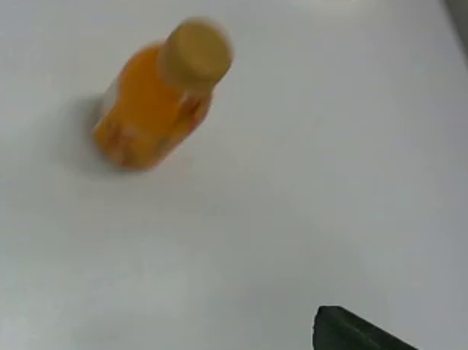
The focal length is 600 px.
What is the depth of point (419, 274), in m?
0.532
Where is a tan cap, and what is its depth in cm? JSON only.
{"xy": [198, 55], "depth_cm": 33.9}
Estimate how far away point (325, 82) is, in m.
0.549
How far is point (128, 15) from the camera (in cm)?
47.3
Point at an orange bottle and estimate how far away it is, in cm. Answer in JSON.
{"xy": [160, 96], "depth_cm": 36.0}
